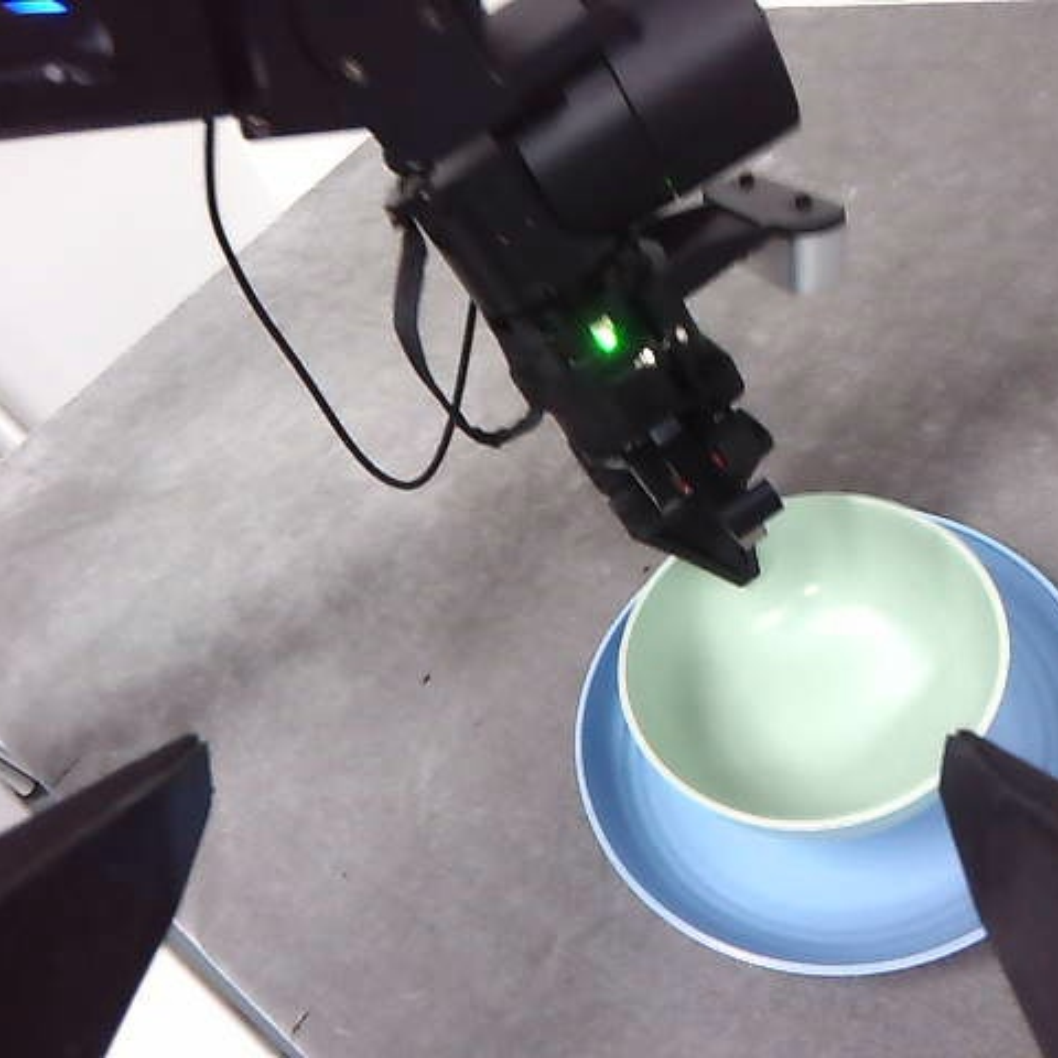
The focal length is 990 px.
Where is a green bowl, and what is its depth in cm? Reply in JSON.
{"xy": [794, 695], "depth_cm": 40.5}
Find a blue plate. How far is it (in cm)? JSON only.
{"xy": [873, 902], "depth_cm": 35.3}
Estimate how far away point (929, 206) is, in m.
0.59
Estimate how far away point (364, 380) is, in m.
0.68
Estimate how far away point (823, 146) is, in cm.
66.9
